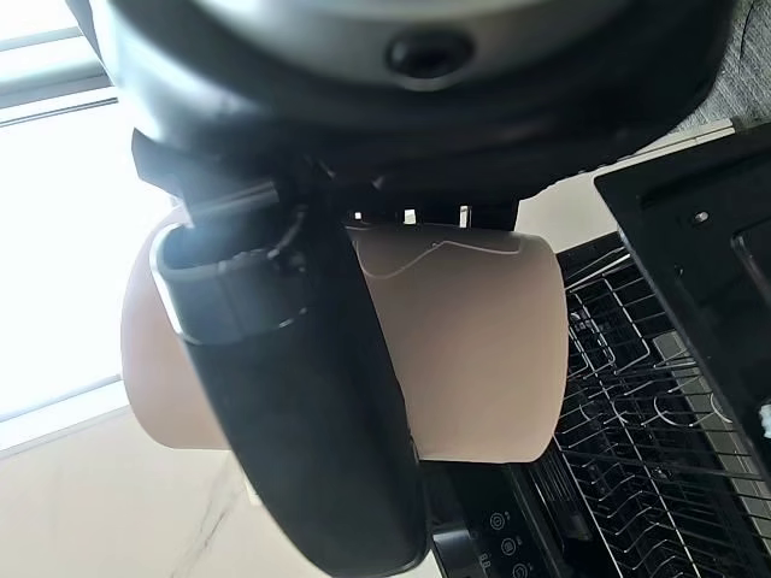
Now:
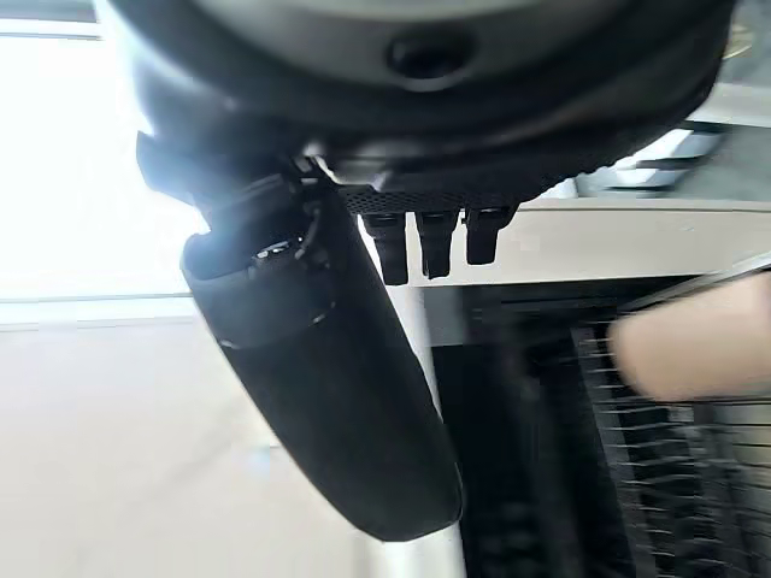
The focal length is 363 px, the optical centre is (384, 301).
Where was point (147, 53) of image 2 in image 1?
on the gripper
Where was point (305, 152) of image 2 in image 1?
on the gripper
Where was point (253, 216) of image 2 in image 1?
moved
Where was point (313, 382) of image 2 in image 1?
on the gripper
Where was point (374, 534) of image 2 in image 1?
on the gripper
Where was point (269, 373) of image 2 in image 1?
on the gripper
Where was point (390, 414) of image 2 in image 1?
on the gripper
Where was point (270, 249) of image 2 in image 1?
moved
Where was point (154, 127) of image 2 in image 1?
on the gripper
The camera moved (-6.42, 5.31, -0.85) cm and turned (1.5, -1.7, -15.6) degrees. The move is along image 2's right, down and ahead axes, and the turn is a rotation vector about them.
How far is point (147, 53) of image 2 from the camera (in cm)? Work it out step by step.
Same point in image 1: it moves with the camera, so can't triangulate
Depth ≈ 3.9 cm
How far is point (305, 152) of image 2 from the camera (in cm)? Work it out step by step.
Same point in image 1: it moves with the camera, so can't triangulate
Depth ≈ 5.1 cm
